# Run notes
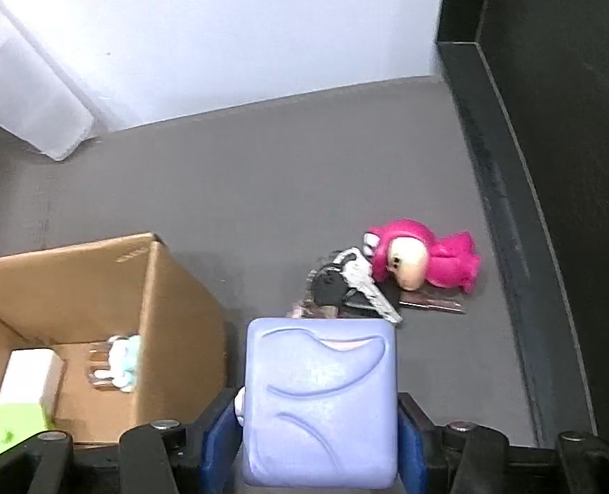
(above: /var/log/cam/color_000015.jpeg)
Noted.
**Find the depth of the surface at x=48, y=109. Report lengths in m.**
0.385

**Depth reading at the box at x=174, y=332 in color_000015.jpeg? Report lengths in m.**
0.239

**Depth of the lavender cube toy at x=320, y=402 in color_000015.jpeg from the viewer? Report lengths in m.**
0.116

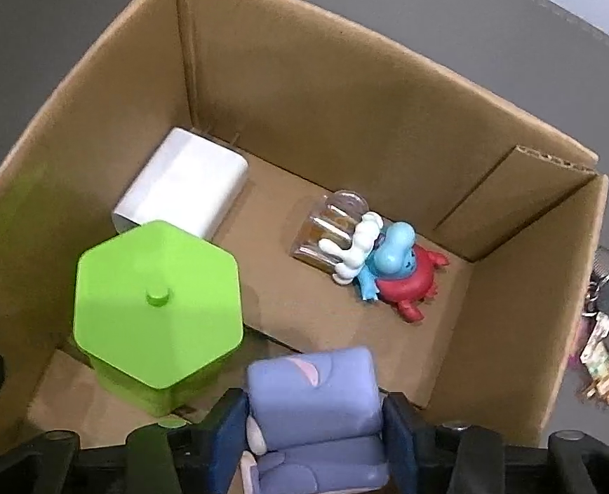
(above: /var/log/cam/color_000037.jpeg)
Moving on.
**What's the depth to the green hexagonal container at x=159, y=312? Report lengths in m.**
0.159

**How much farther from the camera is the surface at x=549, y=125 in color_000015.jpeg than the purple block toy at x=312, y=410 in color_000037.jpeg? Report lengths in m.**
0.165

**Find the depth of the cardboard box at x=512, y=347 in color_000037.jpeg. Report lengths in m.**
0.159

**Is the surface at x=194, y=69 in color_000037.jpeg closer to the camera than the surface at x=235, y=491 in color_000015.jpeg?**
yes

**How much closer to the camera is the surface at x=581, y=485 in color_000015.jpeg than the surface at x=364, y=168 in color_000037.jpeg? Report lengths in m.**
0.136

